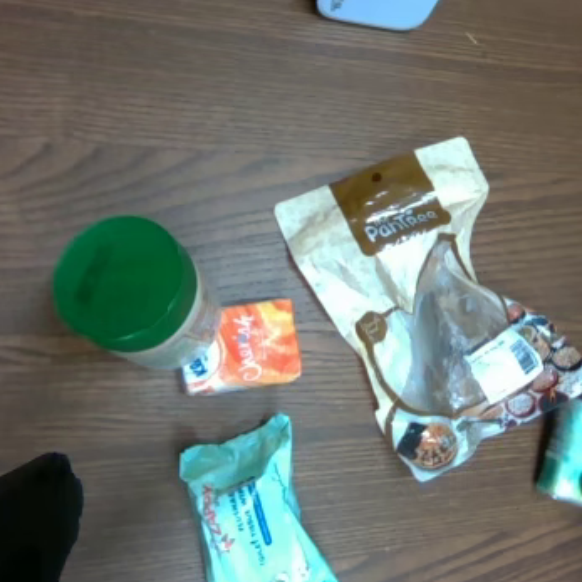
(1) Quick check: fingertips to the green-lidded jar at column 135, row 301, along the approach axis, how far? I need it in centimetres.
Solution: 16.5 centimetres
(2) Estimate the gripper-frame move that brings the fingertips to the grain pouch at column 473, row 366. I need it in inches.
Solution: Right 3.6 inches, then down 5.5 inches, then forward 9.7 inches
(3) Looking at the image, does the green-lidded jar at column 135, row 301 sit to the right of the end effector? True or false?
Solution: False
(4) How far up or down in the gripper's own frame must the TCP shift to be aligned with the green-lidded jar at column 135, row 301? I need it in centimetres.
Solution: Down 4.8 centimetres
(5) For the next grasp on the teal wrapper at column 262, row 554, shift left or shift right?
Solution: Left
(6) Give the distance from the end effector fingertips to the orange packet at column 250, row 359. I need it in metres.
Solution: 0.254 metres
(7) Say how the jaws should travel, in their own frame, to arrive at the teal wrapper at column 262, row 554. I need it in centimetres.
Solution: Left 4.9 centimetres, then down 21.8 centimetres, then forward 15.7 centimetres
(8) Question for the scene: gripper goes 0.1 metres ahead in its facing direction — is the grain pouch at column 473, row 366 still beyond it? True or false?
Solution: True
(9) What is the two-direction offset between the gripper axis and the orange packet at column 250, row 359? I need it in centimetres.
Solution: Left 5.8 centimetres, then down 11.6 centimetres
